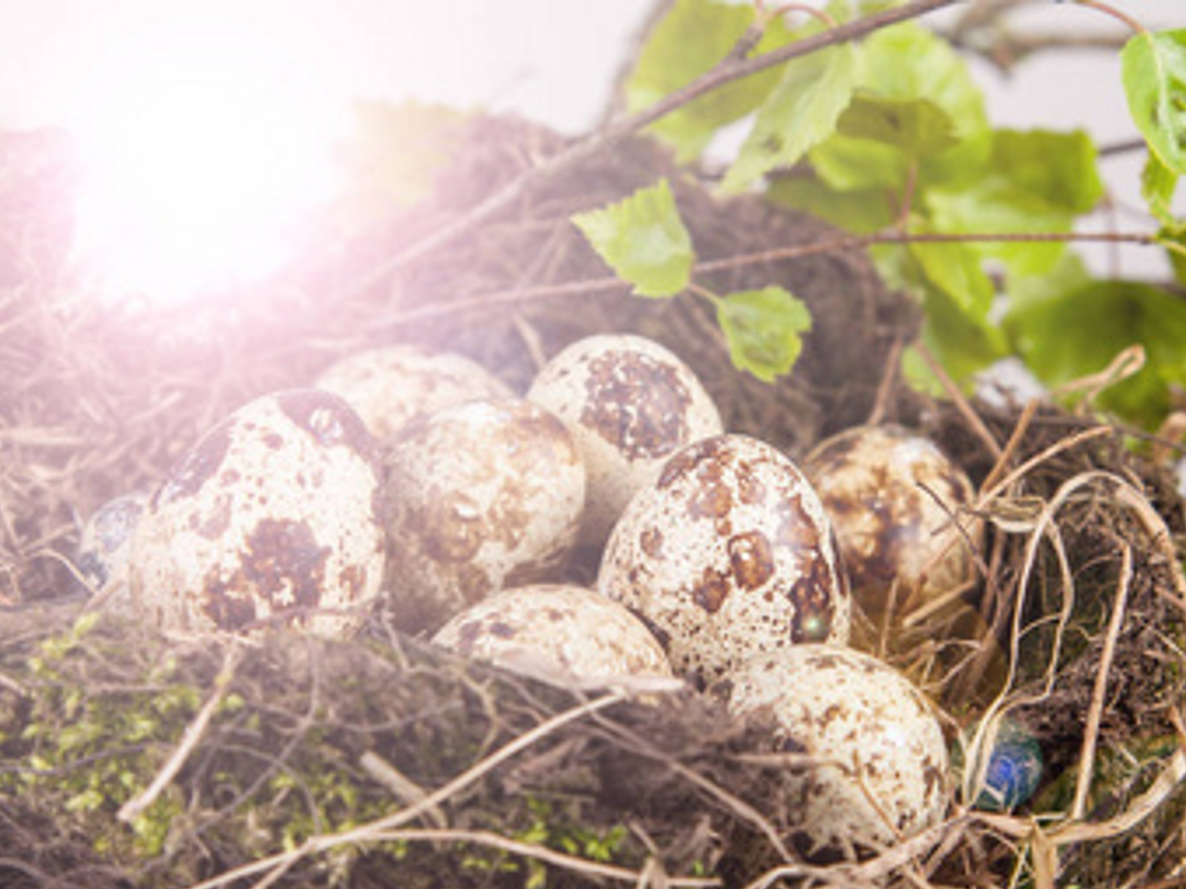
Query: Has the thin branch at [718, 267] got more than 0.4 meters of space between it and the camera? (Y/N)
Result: N.
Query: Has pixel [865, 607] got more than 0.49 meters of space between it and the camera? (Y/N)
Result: N.
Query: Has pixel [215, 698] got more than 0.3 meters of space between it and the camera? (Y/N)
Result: N.
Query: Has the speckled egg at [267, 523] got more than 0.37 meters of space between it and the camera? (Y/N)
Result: N.
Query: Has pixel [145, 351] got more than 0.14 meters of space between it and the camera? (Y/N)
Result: Y.
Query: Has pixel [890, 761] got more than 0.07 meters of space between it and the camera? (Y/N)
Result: Y.
